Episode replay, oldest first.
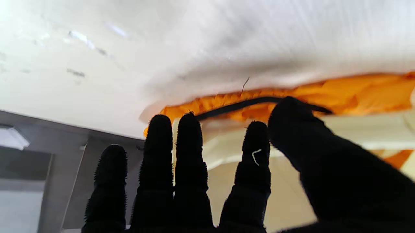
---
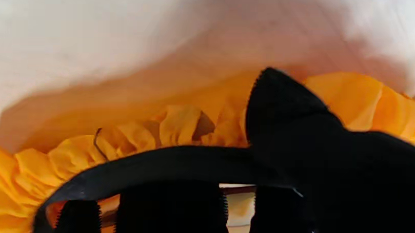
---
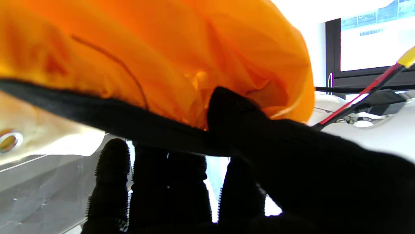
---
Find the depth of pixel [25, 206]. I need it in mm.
401mm.
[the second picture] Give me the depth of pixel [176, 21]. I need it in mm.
102mm.
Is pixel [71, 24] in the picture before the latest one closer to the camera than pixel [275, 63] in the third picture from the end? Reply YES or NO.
YES.
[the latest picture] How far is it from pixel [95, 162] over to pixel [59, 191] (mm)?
107mm.
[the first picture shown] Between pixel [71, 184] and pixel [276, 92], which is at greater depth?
Pixel [71, 184].
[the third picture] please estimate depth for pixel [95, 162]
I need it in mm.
531mm.
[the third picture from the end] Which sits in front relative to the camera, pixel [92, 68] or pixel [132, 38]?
Pixel [132, 38].
